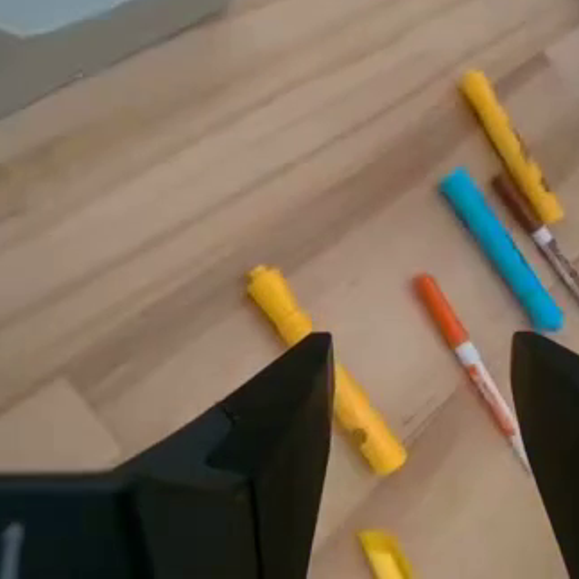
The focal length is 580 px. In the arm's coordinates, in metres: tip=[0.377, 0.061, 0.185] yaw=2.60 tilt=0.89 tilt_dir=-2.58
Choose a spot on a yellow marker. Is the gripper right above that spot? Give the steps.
Yellow marker: pixel (366, 429)
Going straight down, the gripper lands at: (193, 453)
Error right in the picture ≈ 0.078 m
Error up in the picture ≈ 0.014 m
Picture right, in the arm's axes = (cos(yaw), sin(yaw)) = (cos(2.60), sin(2.60)) = (-0.857, 0.516)
Picture up, in the arm's axes = (-sin(yaw), cos(yaw)) = (-0.516, -0.857)
Move = error right × picture right + error up × picture up = 0.078 × (-0.857, 0.516) + 0.014 × (-0.516, -0.857) = (-0.074, 0.028) m
Goal = tip + move = (0.377, 0.061) + (-0.074, 0.028) = (0.303, 0.089) m
Distance to move = √((-0.074)² + 0.028²) = 0.079 m
Lined up (within 0.02 m)? 0.079 ≥ 0.02, so no
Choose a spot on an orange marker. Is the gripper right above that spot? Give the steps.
Orange marker: pixel (465, 355)
Going straight down, the gripper lands at: (193, 453)
Error right in the picture ≈ 0.146 m
Error up in the picture ≈ 0.061 m
Picture right, in the arm's axes = (cos(yaw), sin(yaw)) = (cos(2.60), sin(2.60)) = (-0.857, 0.516)
Picture up, in the arm's axes = (-sin(yaw), cos(yaw)) = (-0.516, -0.857)
Move = error right × picture right + error up × picture up = 0.146 × (-0.857, 0.516) + 0.061 × (-0.516, -0.857) = (-0.157, 0.023) m
Goal = tip + move = (0.377, 0.061) + (-0.157, 0.023) = (0.220, 0.084) m
Distance to move = √((-0.157)² + 0.023²) = 0.159 m
Lined up (within 0.02 m)? 0.159 ≥ 0.02, so no
